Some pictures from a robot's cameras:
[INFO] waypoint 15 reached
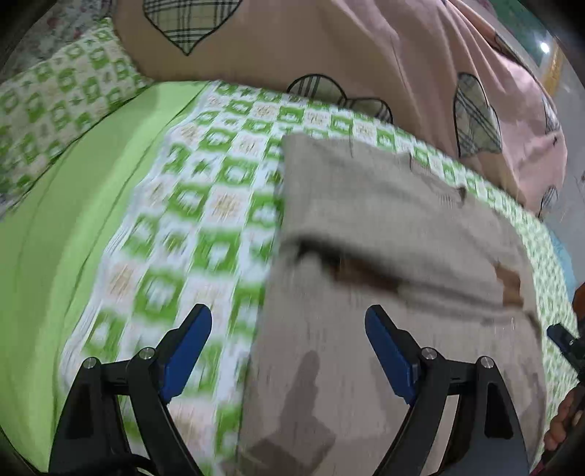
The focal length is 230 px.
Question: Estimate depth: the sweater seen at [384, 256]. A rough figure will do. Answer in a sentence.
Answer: Its depth is about 17 centimetres.

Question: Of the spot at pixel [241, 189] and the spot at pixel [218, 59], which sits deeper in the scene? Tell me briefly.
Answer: Looks like the spot at pixel [218, 59].

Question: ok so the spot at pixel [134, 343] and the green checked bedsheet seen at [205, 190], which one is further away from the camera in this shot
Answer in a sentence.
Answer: That would be the green checked bedsheet seen at [205, 190].

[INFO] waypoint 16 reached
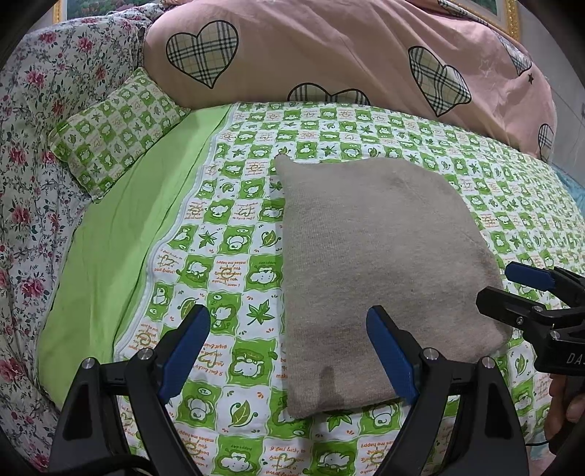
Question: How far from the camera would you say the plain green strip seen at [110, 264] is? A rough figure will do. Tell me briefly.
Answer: Roughly 26 centimetres from the viewpoint.

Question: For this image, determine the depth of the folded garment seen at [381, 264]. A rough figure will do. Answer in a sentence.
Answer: It's about 18 centimetres away.

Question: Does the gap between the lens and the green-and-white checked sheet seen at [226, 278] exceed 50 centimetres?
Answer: No.

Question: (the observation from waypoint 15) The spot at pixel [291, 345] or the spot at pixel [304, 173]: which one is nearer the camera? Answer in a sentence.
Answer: The spot at pixel [291, 345] sits closer.

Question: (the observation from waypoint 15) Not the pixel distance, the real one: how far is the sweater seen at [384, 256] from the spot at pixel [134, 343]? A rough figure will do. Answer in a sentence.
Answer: They're about 20 centimetres apart.

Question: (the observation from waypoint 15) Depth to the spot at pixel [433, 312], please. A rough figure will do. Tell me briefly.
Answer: Depth: 17 centimetres.

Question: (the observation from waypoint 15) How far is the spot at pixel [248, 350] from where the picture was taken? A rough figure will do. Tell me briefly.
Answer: Depth: 14 centimetres.

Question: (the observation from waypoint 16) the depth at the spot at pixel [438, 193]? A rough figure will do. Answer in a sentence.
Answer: It's about 23 centimetres away.

